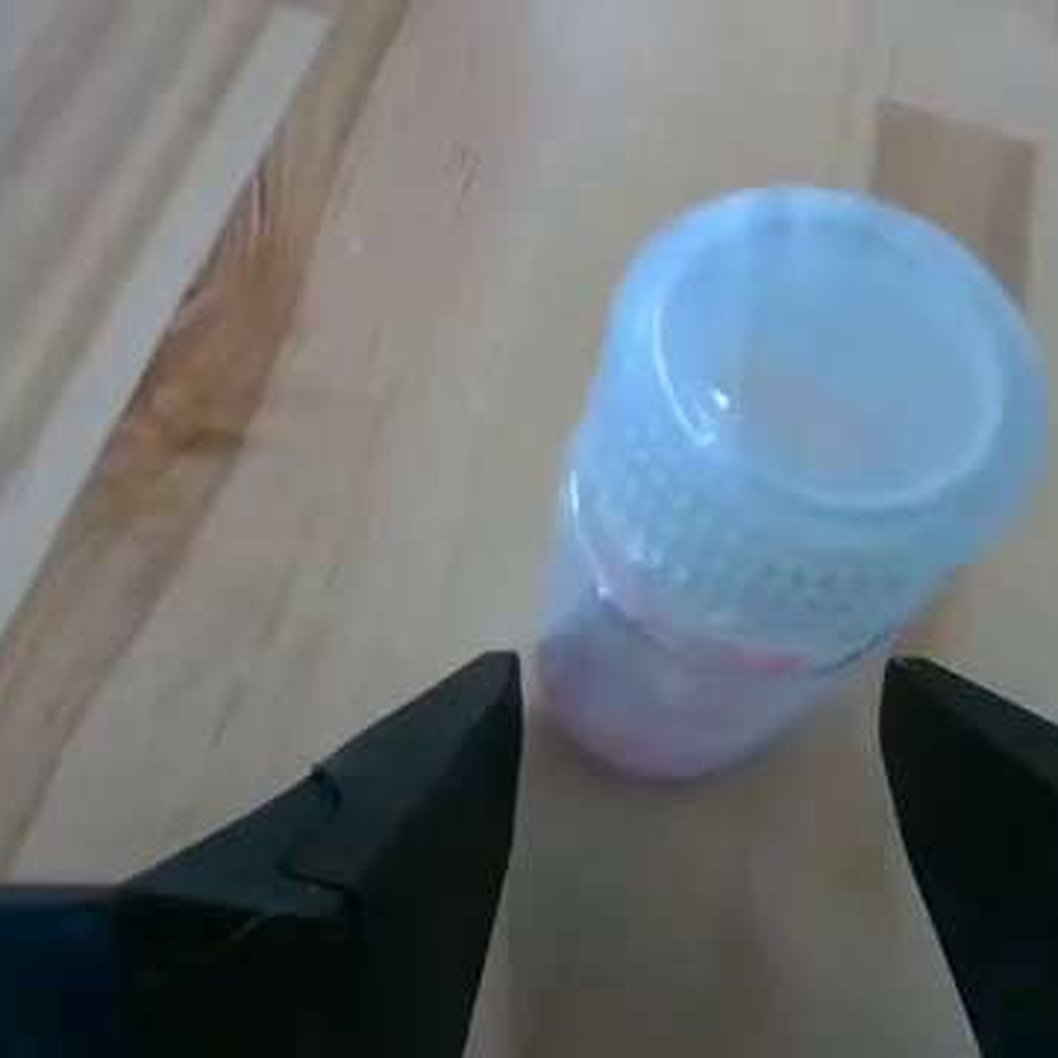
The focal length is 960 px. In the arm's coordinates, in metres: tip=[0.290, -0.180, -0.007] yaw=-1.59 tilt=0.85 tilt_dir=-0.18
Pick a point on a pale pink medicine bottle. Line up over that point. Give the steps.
Pale pink medicine bottle: pixel (789, 468)
Where the gripper would land: (719, 703)
Gap right in the picture ≈ -0.009 m, after correcting for the viewing angle (in raw pixels, the point is right of the landing spot)
Gap up in the picture ≈ -0.001 m
Picture right, in the arm's axes = (cos(yaw), sin(yaw)) = (cos(-1.59), sin(-1.59)) = (-0.019, -1.000)
Picture up, in the arm's axes = (-sin(yaw), cos(yaw)) = (1.000, -0.019)
Move = gap right × picture right + gap up × picture up = -0.009 × (-0.019, -1.000) + (-0.001) × (1.000, -0.019) = (-0.001, 0.009) m
Goal = tip + move = (0.290, -0.180) + (-0.001, 0.009) = (0.289, -0.171) m
Distance to move = √((-0.001)² + 0.009²) = 0.009 m
Lined up before the move (within 0.02 m)? 0.009 < 0.02, so yes
